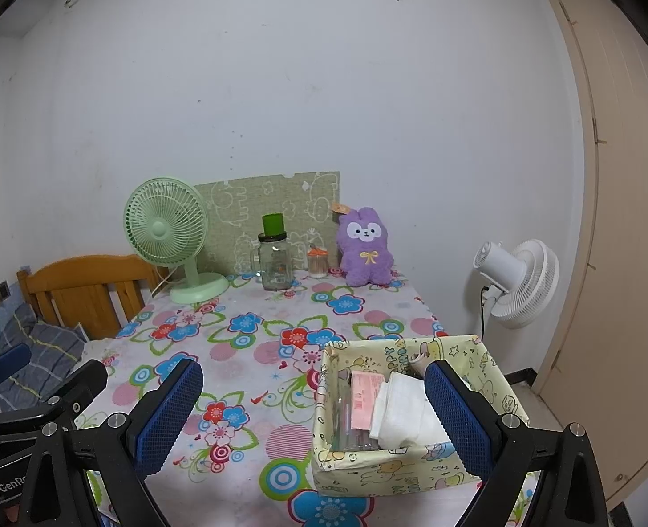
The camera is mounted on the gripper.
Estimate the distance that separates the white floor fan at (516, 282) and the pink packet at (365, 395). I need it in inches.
26.1

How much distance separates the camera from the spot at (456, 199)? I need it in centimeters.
78.3

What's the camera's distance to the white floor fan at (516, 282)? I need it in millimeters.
663

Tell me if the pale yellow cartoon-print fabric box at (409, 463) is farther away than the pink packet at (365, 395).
no

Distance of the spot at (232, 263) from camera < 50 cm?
no

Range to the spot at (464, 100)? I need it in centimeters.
67.6

